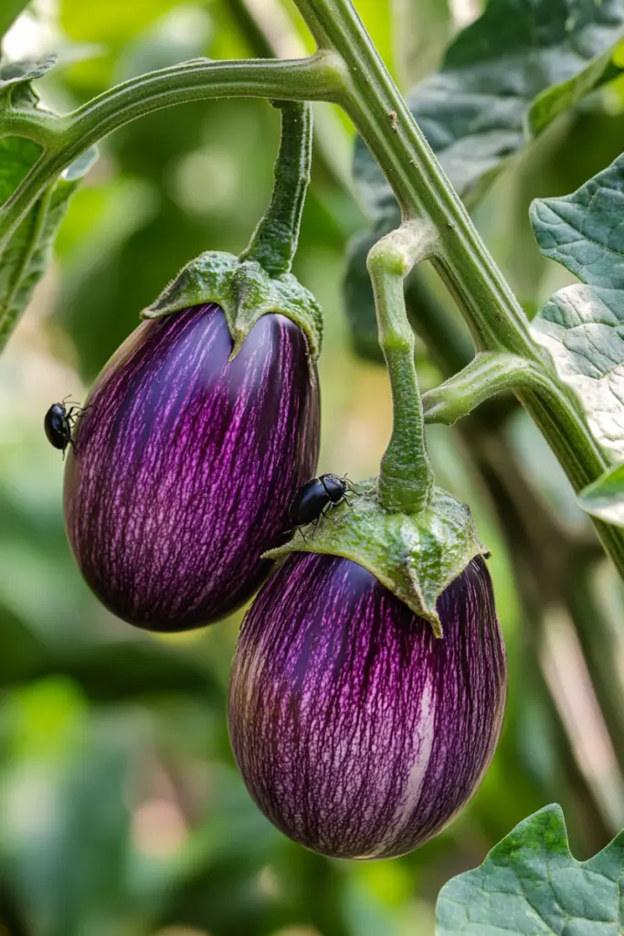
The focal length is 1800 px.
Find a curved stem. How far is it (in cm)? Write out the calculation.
Location: (401, 369)
Opposite edges: (398, 229), (407, 510)
Size in pixels = √((407 - 398)² + (510 - 229)²) = 281 px
True size ≈ 6.3 cm
Depth = focal length · true size / size in pixels = 1800 · 6.3 / 281 = 40.4 cm
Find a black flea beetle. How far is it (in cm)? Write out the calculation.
Location: (317, 499)
Opposite edges: (289, 520), (344, 477)
Size in pixels = √((344 - 289)² + (520 - 477)²) = 70 px
True size ≈ 1.7 cm
Depth = focal length · true size / size in pixels = 1800 · 1.7 / 70 = 43.7 cm
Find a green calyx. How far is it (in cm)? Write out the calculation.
Location: (262, 255)
Opposite edges: (232, 356), (311, 109)
Size in pixels = √((311 - 232)² + (356 - 109)²) = 259 px
True size ≈ 6.6 cm
Depth = focal length · true size / size in pixels = 1800 · 6.6 / 259 = 45.9 cm
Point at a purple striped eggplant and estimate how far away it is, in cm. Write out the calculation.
Location: (191, 464)
Opposite edges: (129, 622), (264, 315)
Size in pixels = √((264 - 129)² + (622 - 315)²) = 335 px
True size ≈ 8.2 cm
Depth = focal length · true size / size in pixels = 1800 · 8.2 / 335 = 44.1 cm
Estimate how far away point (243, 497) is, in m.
0.437
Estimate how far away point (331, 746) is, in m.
0.408
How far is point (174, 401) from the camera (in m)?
0.437
